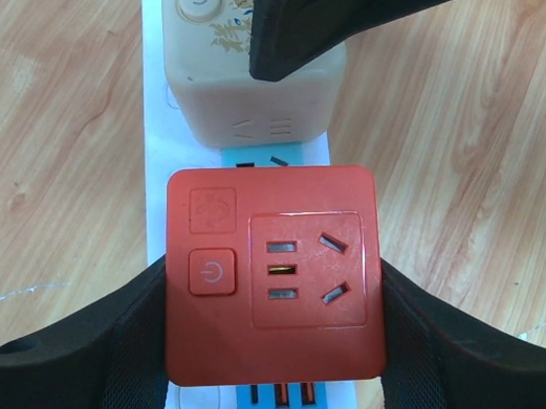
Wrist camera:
Question: Which is nearer in depth, the surface at <533, 323> or the surface at <240, 194>?
Answer: It looks like the surface at <240, 194> is nearer.

Question: is the surface at <112, 344> nearer to camera compared to the surface at <112, 105>
Answer yes or no.
Answer: Yes

Question: Next: depth of the surface at <166, 117> minus depth of the surface at <242, 176>.
Answer: That's about 6.8 centimeters.

Question: Depth reading at the surface at <58, 64>?
Answer: 23.2 centimeters.

Question: Report the point-to-point distance between the surface at <242, 176> and the surface at <112, 105>.
Answer: It comes to 13.1 centimeters.

